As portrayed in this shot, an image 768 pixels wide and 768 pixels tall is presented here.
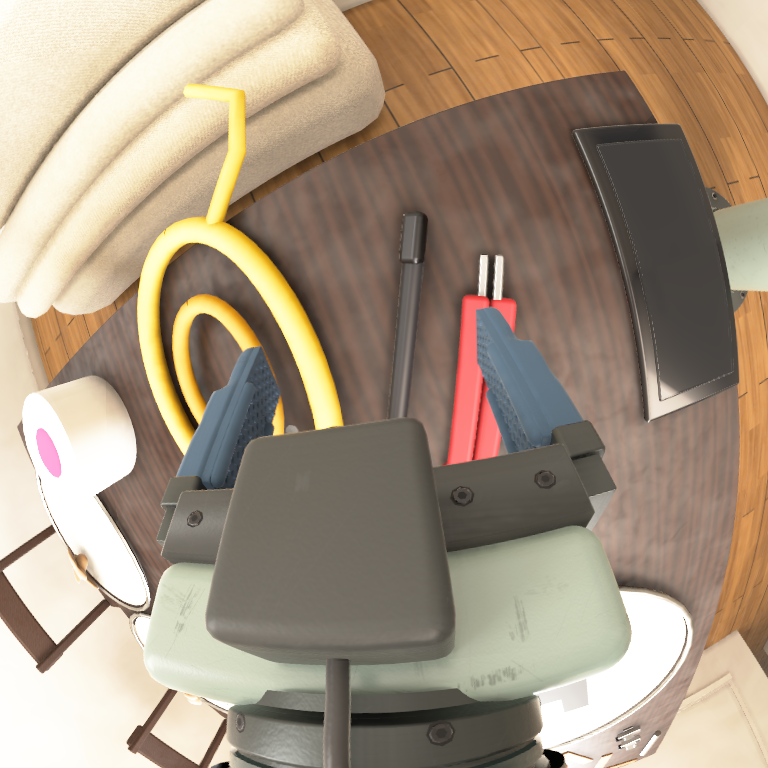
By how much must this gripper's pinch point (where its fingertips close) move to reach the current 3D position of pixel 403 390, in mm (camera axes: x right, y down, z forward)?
(22, 20, 135)

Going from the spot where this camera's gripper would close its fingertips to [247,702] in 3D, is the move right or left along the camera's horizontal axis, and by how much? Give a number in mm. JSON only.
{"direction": "left", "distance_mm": 18}

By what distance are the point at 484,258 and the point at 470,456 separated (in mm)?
168

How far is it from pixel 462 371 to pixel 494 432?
0.198ft

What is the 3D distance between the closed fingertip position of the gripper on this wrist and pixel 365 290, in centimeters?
15.1

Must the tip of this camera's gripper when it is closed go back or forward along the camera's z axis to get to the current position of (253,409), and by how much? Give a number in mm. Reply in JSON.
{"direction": "back", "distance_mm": 23}

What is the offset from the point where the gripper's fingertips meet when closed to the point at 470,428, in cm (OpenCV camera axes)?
(7.9, 5.2, 13.5)

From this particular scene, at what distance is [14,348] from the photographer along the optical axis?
1.221m

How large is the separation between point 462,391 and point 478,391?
0.044 feet

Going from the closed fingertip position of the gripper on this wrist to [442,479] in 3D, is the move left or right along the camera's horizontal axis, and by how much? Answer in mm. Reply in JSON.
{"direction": "right", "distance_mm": 18}

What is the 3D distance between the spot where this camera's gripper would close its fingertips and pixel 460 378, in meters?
0.147

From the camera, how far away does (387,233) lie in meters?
0.279

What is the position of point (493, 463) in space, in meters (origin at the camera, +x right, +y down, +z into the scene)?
(0.023, 0.017, 0.072)

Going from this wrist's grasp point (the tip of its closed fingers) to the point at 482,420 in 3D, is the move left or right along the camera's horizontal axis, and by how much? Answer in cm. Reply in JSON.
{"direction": "right", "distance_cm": 9.0}

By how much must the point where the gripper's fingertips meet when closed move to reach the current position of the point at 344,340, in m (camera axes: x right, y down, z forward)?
(-0.029, -0.024, 0.148)

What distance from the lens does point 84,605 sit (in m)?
1.123

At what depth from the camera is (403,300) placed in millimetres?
277

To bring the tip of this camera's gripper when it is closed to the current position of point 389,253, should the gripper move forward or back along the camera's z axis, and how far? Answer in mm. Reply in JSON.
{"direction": "forward", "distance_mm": 125}

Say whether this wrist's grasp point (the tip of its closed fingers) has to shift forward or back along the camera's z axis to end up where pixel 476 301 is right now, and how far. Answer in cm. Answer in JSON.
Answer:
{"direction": "forward", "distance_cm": 11.2}

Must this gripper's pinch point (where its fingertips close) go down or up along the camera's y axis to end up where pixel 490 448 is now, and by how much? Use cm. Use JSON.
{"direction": "down", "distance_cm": 7.0}
